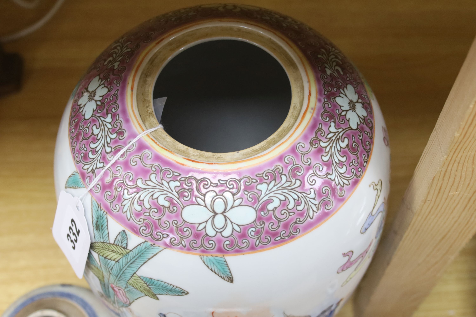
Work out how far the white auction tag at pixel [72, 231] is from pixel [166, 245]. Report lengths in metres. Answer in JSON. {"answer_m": 0.061}
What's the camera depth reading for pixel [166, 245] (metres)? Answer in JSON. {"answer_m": 0.334}
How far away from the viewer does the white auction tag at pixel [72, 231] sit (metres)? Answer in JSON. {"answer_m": 0.363}
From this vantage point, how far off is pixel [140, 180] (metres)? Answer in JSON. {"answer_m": 0.339}
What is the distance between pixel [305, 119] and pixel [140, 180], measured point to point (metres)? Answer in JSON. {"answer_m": 0.090}
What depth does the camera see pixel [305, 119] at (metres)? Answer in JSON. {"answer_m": 0.349}
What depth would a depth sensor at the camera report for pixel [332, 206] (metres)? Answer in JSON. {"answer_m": 0.341}
